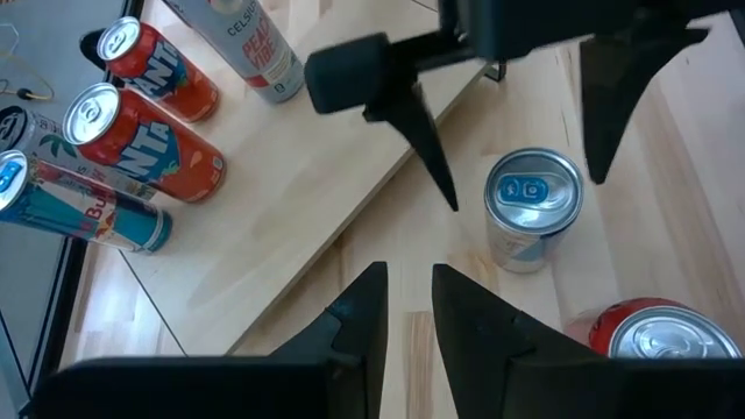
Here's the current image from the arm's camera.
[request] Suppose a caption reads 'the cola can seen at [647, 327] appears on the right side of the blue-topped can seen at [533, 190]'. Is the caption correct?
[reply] yes
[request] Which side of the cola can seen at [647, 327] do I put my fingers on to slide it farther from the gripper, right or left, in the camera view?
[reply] left
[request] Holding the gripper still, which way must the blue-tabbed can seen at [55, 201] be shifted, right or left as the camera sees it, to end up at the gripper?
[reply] right
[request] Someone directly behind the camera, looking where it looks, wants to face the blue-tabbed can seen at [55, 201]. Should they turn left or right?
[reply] left
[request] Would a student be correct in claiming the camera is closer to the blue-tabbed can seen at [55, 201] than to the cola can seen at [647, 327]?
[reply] no
